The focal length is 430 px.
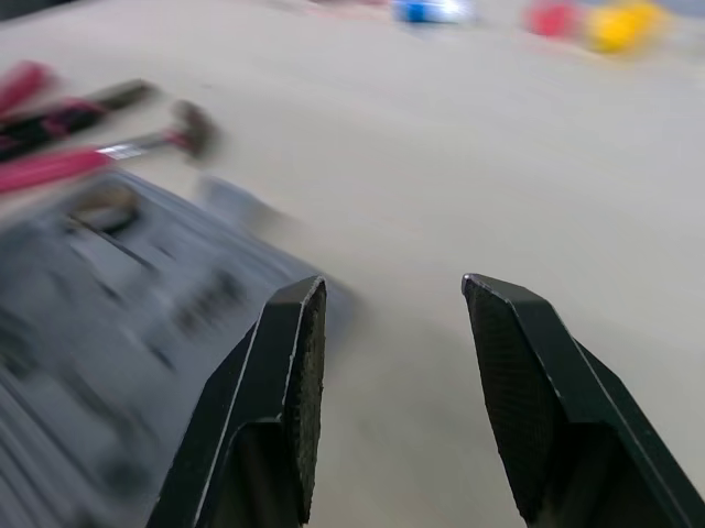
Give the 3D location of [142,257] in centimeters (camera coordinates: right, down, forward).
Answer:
(-11.0, -0.4, 22.3)

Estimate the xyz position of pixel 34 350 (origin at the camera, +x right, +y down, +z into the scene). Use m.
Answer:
(-0.141, 0.038, 0.188)

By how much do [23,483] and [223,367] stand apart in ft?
0.411

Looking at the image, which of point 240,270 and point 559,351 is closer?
point 559,351

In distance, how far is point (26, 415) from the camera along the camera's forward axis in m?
0.157

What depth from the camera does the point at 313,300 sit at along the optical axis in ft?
0.272

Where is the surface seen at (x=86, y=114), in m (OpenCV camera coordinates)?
(-0.209, -0.118, 0.334)

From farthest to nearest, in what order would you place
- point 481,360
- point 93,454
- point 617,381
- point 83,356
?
point 83,356 → point 93,454 → point 481,360 → point 617,381

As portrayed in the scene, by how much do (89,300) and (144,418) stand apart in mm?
76

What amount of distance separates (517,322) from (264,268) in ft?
0.506

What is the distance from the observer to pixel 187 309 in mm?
198

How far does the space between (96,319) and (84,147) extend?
174 millimetres

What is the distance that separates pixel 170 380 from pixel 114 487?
0.145 ft

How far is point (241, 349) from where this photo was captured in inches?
2.73

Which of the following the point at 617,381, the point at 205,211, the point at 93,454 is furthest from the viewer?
the point at 205,211

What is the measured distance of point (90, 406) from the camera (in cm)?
16.6

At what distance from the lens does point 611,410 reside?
6.0cm

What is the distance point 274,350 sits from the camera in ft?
0.219

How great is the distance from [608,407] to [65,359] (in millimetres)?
204

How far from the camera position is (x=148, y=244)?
0.751ft

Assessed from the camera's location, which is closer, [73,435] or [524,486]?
[524,486]

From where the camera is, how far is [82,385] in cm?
17.5

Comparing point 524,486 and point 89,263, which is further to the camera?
point 89,263
